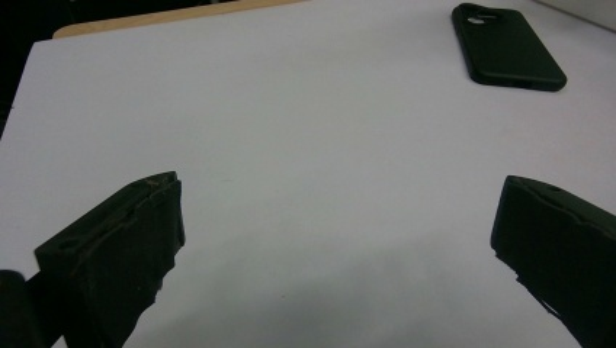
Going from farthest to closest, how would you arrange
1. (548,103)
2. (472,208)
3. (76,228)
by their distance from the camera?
(548,103) > (472,208) > (76,228)

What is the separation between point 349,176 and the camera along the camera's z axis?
0.660 feet

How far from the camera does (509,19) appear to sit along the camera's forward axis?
13.64 inches

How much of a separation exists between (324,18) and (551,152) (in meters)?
0.275

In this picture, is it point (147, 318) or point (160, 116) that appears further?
point (160, 116)

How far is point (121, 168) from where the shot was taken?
0.205 metres

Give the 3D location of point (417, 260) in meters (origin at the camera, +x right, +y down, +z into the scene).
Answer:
(0.056, 0.044, 0.162)

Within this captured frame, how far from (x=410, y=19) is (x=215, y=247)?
34.6cm

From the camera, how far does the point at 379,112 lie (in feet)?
0.810

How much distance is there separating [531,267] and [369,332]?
0.081 meters

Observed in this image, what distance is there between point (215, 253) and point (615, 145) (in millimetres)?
279

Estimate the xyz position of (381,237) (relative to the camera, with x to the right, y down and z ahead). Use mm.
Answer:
(40, 34, 171)

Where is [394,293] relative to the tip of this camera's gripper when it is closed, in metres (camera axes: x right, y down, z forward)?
(0.032, 0.050, 0.037)

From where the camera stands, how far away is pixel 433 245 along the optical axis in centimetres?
16.8

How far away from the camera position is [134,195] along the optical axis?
7.3cm

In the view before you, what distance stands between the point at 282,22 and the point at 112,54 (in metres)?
0.182

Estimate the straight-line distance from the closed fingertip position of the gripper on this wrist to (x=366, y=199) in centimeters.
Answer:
8.0

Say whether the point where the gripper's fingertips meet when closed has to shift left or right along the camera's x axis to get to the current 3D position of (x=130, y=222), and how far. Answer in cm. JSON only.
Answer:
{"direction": "left", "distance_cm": 4.7}

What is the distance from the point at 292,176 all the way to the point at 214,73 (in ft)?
0.484

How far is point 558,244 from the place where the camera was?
71mm

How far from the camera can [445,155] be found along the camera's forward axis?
0.214 meters

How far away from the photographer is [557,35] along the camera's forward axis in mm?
344

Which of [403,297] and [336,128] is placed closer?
[403,297]

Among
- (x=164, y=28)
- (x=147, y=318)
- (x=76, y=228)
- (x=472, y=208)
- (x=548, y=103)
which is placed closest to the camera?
(x=76, y=228)

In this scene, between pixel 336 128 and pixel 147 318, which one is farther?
pixel 336 128

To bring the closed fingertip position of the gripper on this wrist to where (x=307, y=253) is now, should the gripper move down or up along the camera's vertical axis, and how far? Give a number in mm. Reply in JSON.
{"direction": "down", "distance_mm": 34}

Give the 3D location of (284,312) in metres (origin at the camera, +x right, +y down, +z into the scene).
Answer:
(-0.011, 0.063, 0.144)
